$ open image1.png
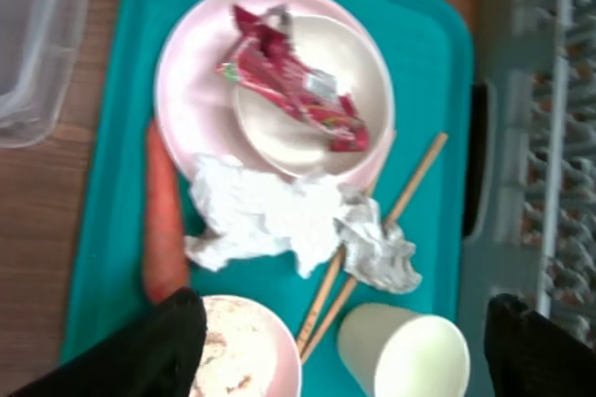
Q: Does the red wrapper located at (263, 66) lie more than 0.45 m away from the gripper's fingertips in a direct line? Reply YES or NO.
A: NO
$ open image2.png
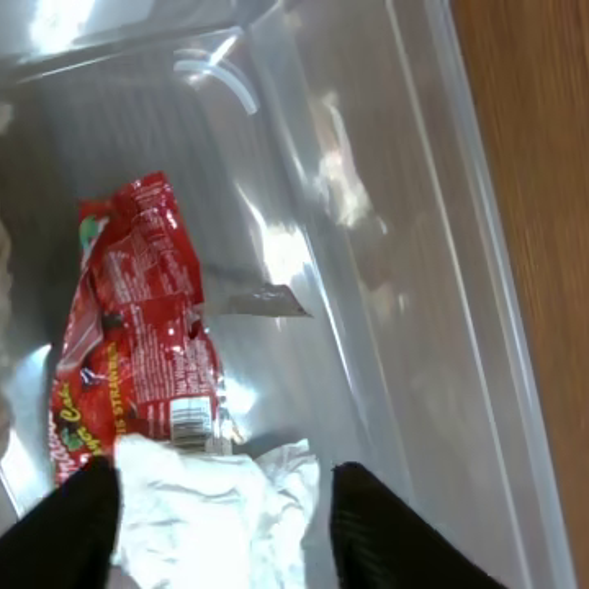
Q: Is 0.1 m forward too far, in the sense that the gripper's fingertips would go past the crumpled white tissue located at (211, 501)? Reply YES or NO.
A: YES
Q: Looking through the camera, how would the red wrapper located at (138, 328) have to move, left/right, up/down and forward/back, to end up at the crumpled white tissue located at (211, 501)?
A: Right: 0.028 m / down: 0.067 m / forward: 0.003 m
